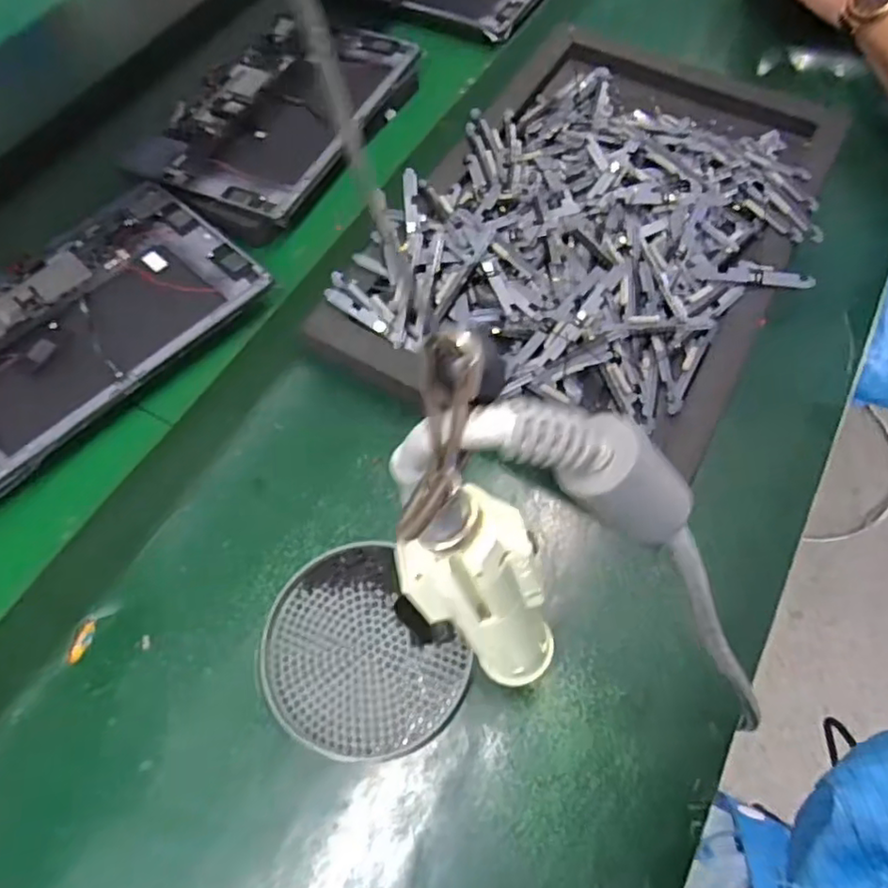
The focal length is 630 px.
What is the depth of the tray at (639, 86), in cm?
47.7
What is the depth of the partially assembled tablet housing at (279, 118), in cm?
57.6
